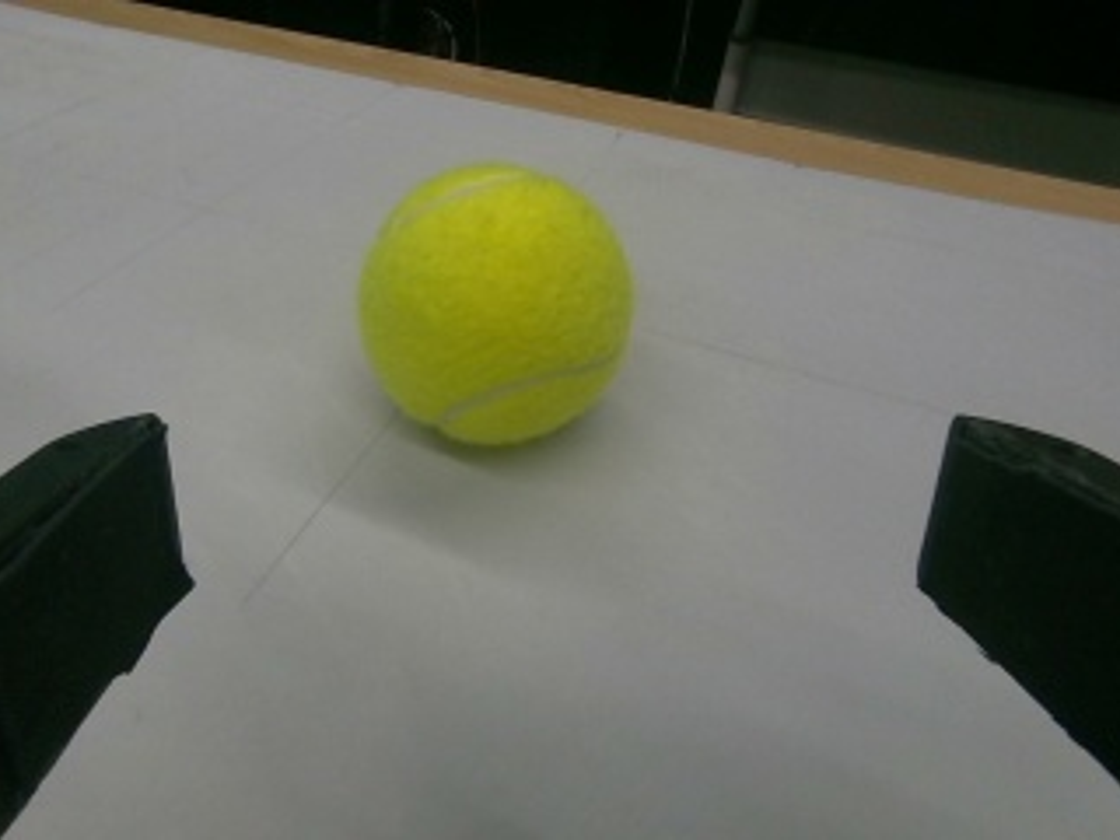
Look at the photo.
**Question:** For a 100mm opening, is the yellow tennis ball narrow enough?
**Answer:** Yes.

**Question:** How far into the scene is the yellow tennis ball, counting from the camera, in mm? Roughly is fine. Reply in plain English.
**Answer:** It's about 157mm away.

